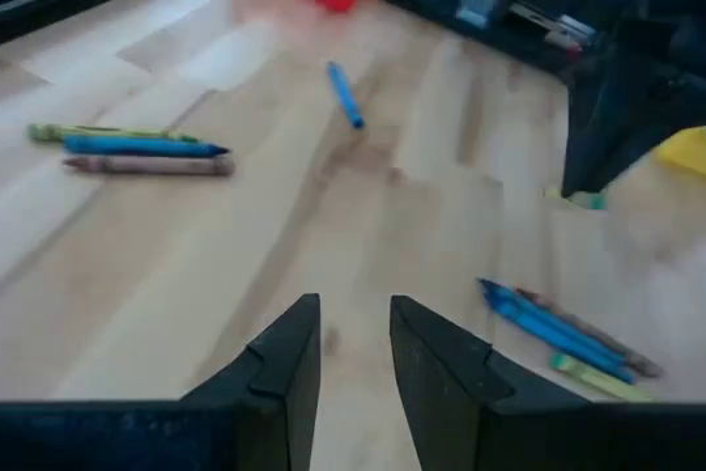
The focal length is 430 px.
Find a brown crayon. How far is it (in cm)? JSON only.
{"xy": [98, 164], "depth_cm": 23.5}
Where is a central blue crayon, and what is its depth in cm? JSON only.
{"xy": [81, 144], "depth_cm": 23.6}
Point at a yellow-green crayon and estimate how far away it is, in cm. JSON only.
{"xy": [51, 132], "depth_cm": 23.9}
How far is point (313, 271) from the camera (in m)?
0.232
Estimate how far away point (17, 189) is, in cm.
21.4
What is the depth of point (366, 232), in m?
0.262
